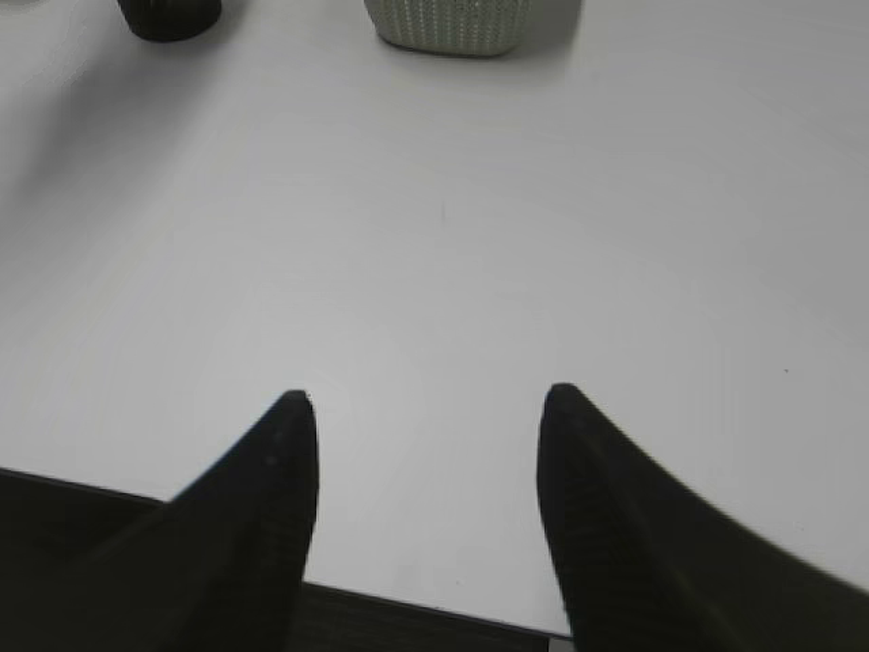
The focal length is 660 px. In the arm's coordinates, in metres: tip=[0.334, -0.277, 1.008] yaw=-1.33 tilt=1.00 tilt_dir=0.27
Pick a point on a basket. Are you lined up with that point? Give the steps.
Basket: pixel (471, 27)
Spot straight below the gripper: (448, 617)
Offset right in the picture ≈ 0.030 m
Offset up in the picture ≈ 0.385 m
Picture right, in the arm's axes = (cos(yaw), sin(yaw)) = (cos(-1.33), sin(-1.33)) = (0.238, -0.971)
Picture up, in the arm's axes = (-sin(yaw), cos(yaw)) = (0.971, 0.238)
Move = offset right * picture right + offset up * picture up = 0.030 * (0.238, -0.971) + 0.385 * (0.971, 0.238) = (0.381, 0.062) m
Goal = tip + move = (0.334, -0.277) + (0.381, 0.062) = (0.715, -0.215) m
Length of the move = sqrt(0.381^2 + 0.062^2) = 0.386 m
Lined up (within 0.02 m)? 0.386 >= 0.02, so no
